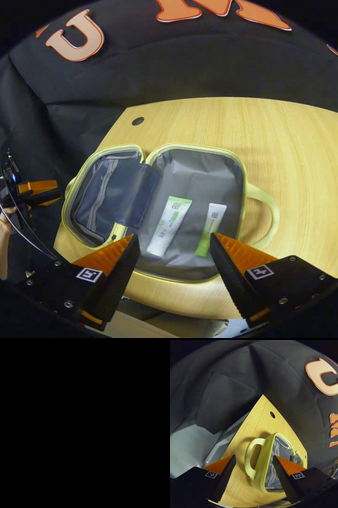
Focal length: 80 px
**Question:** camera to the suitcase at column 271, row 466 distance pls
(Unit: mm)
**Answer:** 228

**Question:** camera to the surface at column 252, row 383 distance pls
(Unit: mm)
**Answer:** 464

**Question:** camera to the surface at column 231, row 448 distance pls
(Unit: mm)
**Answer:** 197

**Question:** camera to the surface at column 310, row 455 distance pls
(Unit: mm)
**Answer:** 929

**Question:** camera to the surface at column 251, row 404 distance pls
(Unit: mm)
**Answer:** 641

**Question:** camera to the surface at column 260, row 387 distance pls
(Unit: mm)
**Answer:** 503

